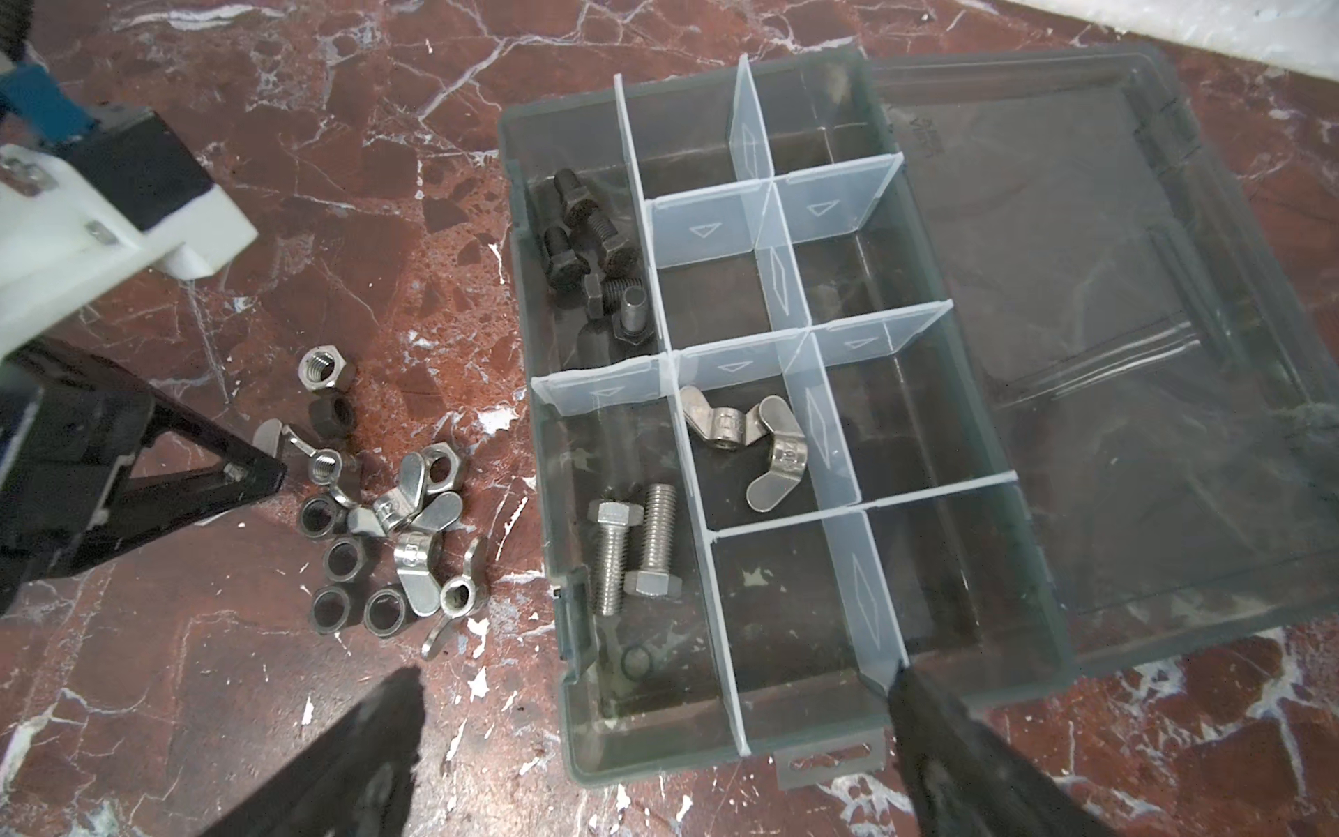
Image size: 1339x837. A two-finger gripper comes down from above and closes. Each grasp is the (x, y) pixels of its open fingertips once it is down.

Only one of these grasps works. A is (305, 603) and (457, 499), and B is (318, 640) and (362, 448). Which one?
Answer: B

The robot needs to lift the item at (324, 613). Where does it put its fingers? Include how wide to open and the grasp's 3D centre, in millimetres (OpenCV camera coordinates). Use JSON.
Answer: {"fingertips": [[370, 648], [394, 460]], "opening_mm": 86, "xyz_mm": [-136, 61, 240]}

